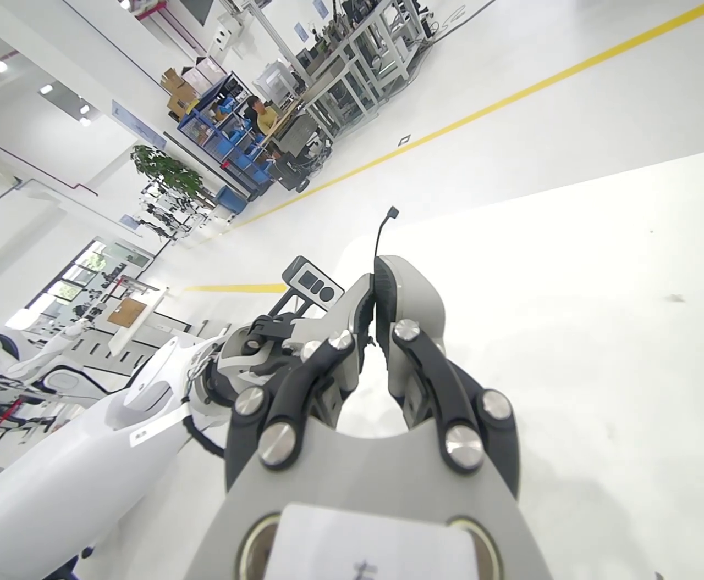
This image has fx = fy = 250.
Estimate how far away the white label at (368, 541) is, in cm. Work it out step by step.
Physical span ≈ 3.5 cm
Endpoints: (274, 541), (472, 541)
Span in pixels = 472 - 274 = 198 px
Distance from the camera = focal length · physical span / span in pixels = 250 · 3.5 / 198 = 4.4 cm
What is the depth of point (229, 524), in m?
0.047
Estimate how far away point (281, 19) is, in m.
3.610
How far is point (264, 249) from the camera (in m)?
3.088
